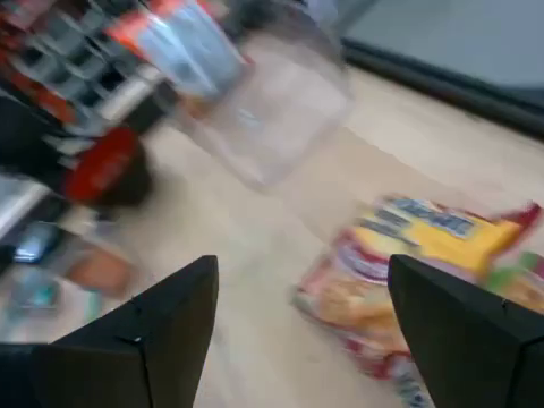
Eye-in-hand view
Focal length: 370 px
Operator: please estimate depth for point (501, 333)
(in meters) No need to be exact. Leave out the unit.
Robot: 0.06
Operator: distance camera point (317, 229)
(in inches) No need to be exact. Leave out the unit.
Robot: 12
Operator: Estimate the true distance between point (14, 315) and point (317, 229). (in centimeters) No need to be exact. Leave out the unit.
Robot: 43
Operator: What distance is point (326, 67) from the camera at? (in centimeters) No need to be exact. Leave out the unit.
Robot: 42
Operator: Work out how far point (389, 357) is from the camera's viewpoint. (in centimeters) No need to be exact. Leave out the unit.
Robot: 18
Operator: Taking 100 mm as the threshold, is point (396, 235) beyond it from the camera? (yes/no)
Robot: Yes
